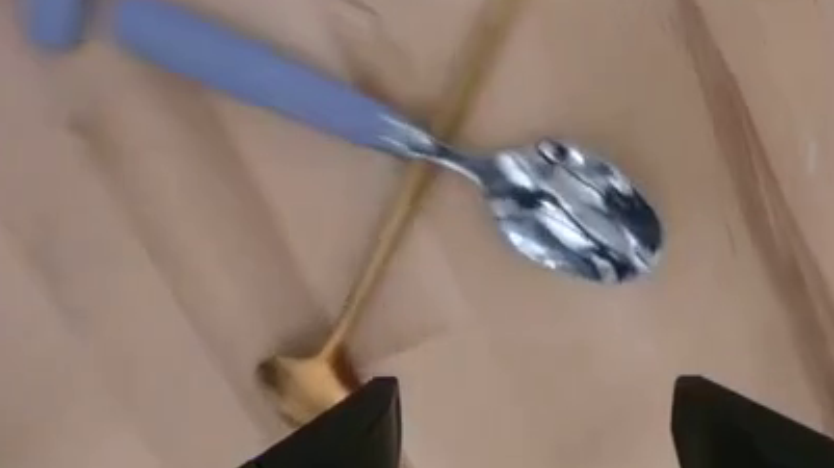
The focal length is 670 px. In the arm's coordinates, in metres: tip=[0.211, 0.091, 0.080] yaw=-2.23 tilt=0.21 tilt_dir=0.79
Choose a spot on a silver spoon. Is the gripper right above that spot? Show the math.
Silver spoon: at (572, 209)
Where the gripper would land: (583, 246)
Error right in the image ≈ -0.003 m
Error up in the image ≈ 0.010 m
Image right, in the arm's axes = (cos(yaw), sin(yaw)) = (cos(-2.23), sin(-2.23)) = (-0.612, -0.790)
Image up, in the arm's axes = (-sin(yaw), cos(yaw)) = (0.790, -0.612)
Move = error right × image right + error up × image up = -0.003 × (-0.612, -0.790) + 0.010 × (0.790, -0.612) = (0.010, -0.004) m
New position = tip + move = (0.211, 0.091) + (0.010, -0.004) = (0.221, 0.087) m
Distance to move = √(0.010² + (-0.004)²) = 0.011 m
Lined up (within 0.02 m)? 0.011 < 0.02, so yes
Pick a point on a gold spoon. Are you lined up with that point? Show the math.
Gold spoon: at (410, 200)
Where the gripper would land: (583, 246)
Error right in the image ≈ -0.051 m
Error up in the image ≈ 0.011 m
Image right, in the arm's axes = (cos(yaw), sin(yaw)) = (cos(-2.23), sin(-2.23)) = (-0.612, -0.790)
Image up, in the arm's axes = (-sin(yaw), cos(yaw)) = (0.790, -0.612)
Move = error right × image right + error up × image up = -0.051 × (-0.612, -0.790) + 0.011 × (0.790, -0.612) = (0.040, 0.034) m
New position = tip + move = (0.211, 0.091) + (0.040, 0.034) = (0.251, 0.125) m
Distance to move = √(0.040² + 0.034²) = 0.052 m
Lined up (within 0.02 m)? 0.052 ≥ 0.02, so no
